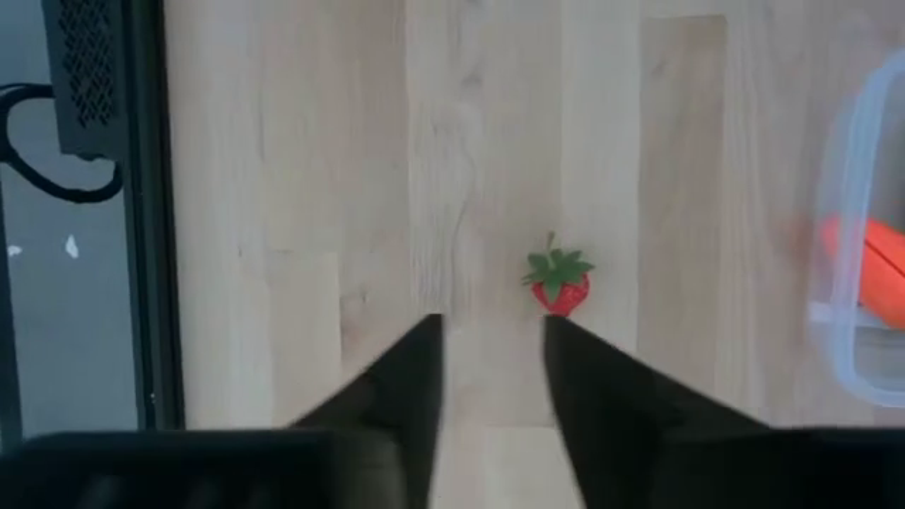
Does the part of the container seen at (863,178) fall inside the left half of the frame?
no

If this photo were flipped vertically, would the small red toy strawberry seen at (557,280) appear on the left or right side of the gripper?
right

